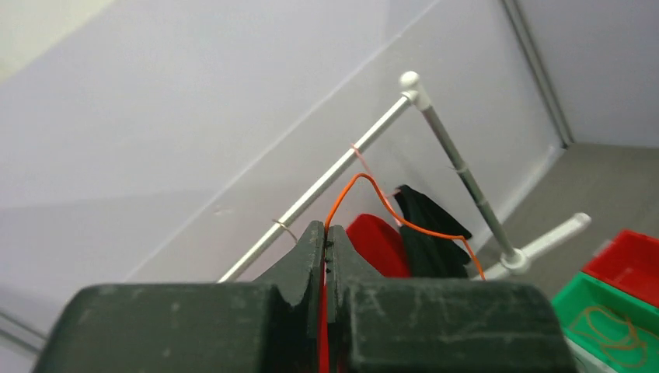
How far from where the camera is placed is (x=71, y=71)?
541 millimetres

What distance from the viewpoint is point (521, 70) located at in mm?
901

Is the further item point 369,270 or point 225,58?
point 225,58

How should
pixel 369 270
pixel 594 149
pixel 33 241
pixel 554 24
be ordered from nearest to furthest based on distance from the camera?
pixel 369 270 < pixel 33 241 < pixel 554 24 < pixel 594 149

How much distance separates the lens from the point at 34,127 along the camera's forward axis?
53.6 cm

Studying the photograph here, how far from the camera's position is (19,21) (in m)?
0.51

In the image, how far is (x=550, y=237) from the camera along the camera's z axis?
2.584 feet

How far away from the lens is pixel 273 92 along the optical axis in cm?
66.7

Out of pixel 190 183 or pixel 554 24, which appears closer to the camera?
pixel 190 183

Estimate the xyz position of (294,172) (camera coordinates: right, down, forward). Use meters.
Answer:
(-0.072, -0.033, 0.712)

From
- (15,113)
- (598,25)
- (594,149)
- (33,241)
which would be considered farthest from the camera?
(594,149)

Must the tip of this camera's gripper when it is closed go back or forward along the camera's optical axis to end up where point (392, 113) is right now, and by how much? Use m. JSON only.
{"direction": "forward", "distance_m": 0.374}

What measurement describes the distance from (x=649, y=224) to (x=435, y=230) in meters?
0.43

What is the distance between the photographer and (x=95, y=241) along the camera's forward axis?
0.60m

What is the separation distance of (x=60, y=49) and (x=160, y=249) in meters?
0.37

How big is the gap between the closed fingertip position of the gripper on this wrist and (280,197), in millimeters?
568

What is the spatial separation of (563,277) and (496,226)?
0.18m

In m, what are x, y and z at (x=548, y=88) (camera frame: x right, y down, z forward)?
(0.607, -0.278, 0.922)

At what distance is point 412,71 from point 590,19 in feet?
1.31

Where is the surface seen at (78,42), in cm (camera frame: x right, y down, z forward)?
(-40.6, -23.7, 53.8)

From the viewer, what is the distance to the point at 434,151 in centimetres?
83.8

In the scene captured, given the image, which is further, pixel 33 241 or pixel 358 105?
pixel 358 105

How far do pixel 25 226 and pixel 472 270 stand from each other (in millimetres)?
951

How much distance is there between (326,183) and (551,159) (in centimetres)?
82.6

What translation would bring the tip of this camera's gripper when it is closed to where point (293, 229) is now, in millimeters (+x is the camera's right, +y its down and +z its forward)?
(-75, 71, 581)

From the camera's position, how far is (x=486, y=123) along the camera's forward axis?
88.6 centimetres

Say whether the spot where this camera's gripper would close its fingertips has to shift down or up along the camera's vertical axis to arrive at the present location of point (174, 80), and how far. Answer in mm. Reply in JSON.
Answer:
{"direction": "up", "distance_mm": 212}
